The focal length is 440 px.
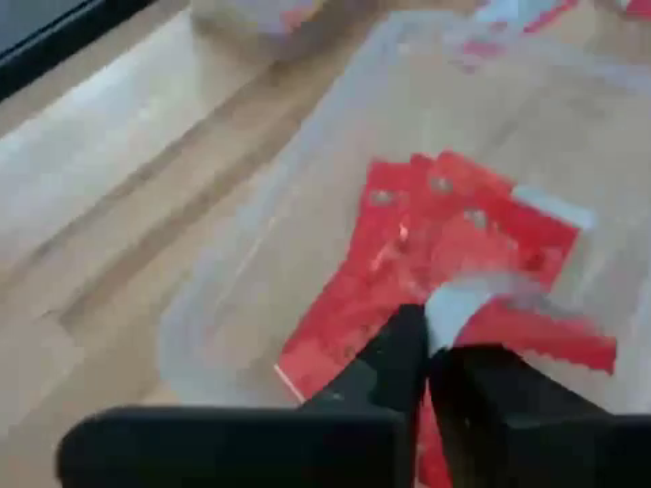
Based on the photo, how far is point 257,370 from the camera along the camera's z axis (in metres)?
0.250

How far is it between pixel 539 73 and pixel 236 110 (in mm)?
230

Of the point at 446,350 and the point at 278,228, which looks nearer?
the point at 446,350

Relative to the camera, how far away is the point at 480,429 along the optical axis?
0.060 metres

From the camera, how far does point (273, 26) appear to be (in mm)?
305

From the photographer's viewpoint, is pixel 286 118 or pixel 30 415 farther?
pixel 286 118

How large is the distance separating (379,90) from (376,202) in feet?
0.362

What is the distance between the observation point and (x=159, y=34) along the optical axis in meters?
0.394

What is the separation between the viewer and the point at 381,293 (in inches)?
9.33

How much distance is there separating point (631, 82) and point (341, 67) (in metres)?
0.217

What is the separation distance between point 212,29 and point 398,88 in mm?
177

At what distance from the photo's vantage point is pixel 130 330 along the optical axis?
0.892 ft

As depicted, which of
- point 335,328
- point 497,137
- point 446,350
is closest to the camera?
point 446,350

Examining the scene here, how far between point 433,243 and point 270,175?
129mm

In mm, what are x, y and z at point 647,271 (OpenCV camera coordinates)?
(189, 16, 238)

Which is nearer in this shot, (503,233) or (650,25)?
(503,233)

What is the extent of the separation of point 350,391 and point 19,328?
0.291m

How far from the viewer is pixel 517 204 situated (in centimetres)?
25.1

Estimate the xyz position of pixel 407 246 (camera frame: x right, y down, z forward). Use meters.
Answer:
(0.046, 0.001, 0.243)

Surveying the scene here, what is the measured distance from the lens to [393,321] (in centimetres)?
8.9

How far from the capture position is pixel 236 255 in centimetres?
28.4

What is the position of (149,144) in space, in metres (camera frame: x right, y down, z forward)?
(-0.128, -0.073, 0.337)

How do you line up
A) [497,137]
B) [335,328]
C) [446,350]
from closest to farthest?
[446,350] < [335,328] < [497,137]
